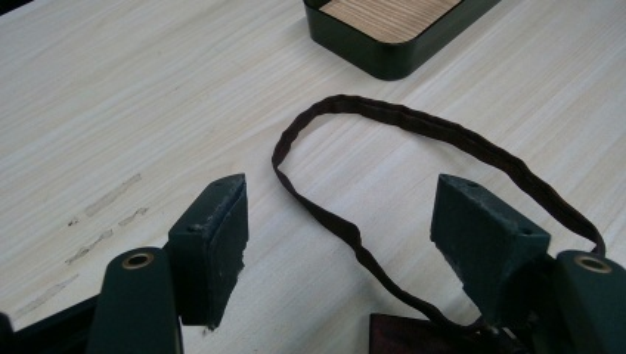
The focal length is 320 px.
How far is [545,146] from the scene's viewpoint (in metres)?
0.18

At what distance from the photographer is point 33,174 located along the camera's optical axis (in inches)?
8.54

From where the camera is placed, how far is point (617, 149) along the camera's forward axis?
17.5 centimetres

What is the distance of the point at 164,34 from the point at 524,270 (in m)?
0.32

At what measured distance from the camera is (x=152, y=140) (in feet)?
0.72

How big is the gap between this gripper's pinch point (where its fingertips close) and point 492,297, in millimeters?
54

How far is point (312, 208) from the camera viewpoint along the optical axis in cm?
17.4

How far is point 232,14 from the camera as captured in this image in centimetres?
28.7

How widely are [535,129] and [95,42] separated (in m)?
0.36

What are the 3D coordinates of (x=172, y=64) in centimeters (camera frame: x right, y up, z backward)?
(-11.4, 9.2, -26.1)

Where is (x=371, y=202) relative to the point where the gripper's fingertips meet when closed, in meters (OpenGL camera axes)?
(0.022, -0.008, -0.064)

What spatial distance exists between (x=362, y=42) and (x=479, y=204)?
0.531ft

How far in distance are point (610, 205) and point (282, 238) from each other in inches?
6.61

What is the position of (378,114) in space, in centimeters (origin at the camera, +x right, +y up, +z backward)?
(4.3, 3.9, -20.2)

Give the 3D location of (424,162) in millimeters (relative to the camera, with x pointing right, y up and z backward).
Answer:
(66, 8, -185)

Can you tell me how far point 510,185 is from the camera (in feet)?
0.56

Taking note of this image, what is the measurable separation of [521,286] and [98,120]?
273 mm

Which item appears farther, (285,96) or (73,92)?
(73,92)

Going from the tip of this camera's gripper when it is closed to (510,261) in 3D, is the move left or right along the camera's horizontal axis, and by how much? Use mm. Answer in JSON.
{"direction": "right", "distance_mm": 32}

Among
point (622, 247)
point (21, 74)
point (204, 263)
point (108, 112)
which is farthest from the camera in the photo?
point (21, 74)

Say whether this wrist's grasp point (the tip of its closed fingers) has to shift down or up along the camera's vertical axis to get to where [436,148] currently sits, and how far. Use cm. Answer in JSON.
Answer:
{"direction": "up", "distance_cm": 2.3}

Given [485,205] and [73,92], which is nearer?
[485,205]

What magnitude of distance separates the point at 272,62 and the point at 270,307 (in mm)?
178

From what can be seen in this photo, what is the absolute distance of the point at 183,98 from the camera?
9.35 inches

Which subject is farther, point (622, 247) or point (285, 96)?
point (285, 96)

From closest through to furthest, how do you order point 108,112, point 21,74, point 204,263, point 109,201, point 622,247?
point 204,263, point 622,247, point 109,201, point 108,112, point 21,74

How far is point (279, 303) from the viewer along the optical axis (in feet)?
0.51
